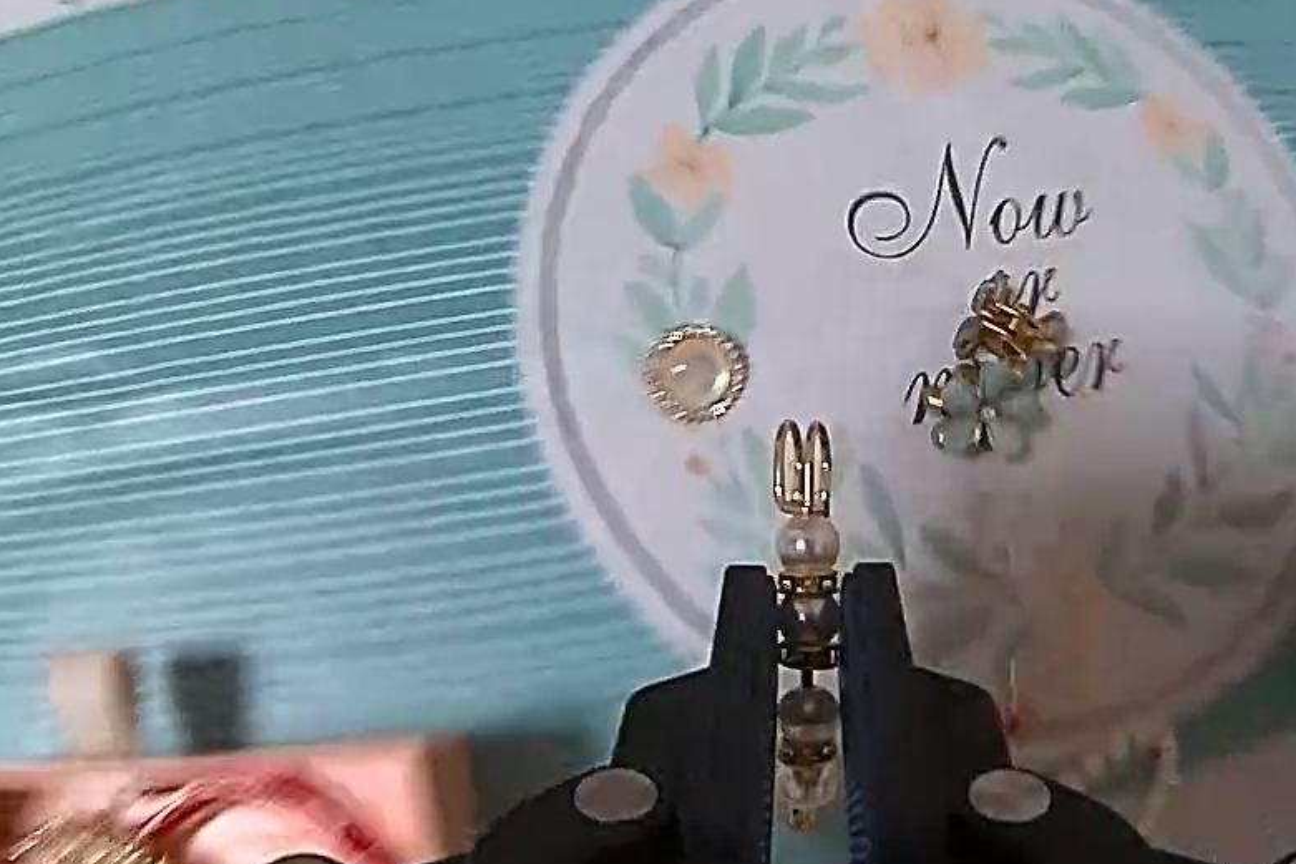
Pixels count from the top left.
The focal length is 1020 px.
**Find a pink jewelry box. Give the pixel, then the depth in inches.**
x=131, y=851, 5.8 in

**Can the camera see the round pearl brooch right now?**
Yes.

